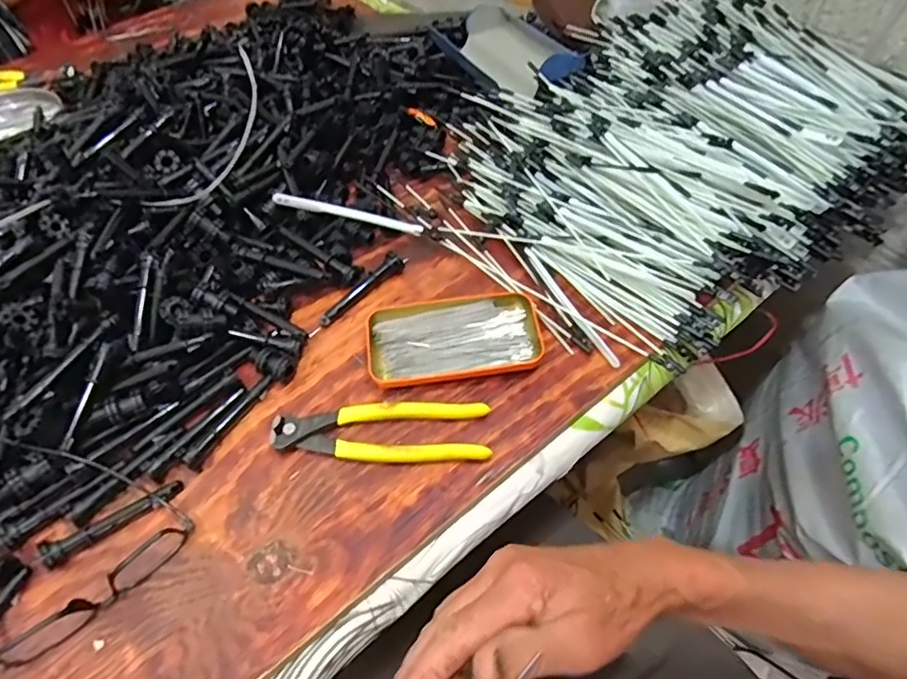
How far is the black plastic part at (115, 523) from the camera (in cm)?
40.5
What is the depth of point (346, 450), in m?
0.43
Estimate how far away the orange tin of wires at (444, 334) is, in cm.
47.9
